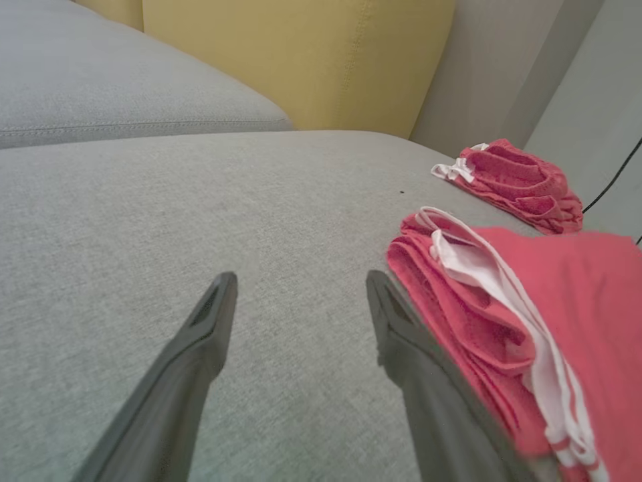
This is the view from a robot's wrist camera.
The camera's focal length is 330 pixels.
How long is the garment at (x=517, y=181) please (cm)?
14 centimeters
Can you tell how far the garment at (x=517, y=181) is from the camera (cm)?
35 centimeters
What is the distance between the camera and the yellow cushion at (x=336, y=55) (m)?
0.61 meters
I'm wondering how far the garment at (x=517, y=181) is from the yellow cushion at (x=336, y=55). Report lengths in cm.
43 centimeters
